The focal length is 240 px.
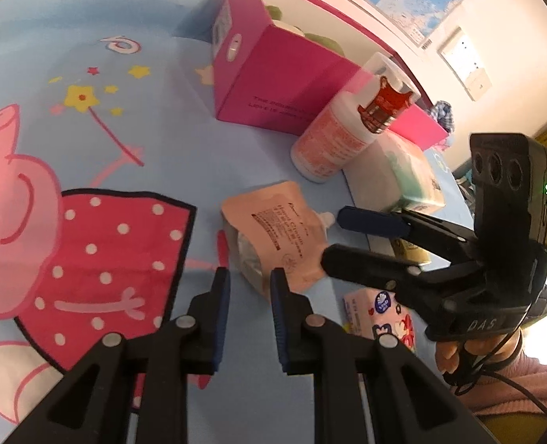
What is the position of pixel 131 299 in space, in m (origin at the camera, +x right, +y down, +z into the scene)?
(-0.070, 0.040, 0.102)

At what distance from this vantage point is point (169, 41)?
0.200 meters

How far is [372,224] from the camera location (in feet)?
0.589

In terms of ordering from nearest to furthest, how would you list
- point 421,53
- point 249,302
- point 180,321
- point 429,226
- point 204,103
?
point 180,321
point 249,302
point 429,226
point 204,103
point 421,53

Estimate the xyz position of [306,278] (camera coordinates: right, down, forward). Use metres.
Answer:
(0.021, 0.035, 0.147)

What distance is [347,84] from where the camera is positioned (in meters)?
0.147

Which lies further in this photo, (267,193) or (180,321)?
(267,193)

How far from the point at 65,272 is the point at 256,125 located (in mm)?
182

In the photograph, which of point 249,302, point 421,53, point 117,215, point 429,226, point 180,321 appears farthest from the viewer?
point 421,53

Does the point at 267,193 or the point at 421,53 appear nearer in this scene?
the point at 267,193

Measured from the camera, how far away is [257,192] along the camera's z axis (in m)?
0.160

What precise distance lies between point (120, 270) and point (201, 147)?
102 mm

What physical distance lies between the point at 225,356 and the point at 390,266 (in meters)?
0.098

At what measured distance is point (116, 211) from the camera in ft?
0.378

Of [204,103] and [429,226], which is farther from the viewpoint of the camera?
[204,103]

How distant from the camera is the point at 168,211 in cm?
13.1

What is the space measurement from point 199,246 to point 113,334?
0.075 meters

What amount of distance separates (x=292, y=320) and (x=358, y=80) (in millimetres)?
151

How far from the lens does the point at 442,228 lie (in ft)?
0.528

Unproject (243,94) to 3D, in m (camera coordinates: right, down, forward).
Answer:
(-0.020, -0.095, 0.161)

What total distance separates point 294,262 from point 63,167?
0.155 m

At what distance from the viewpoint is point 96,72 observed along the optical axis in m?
0.138

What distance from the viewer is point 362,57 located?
12.05 inches
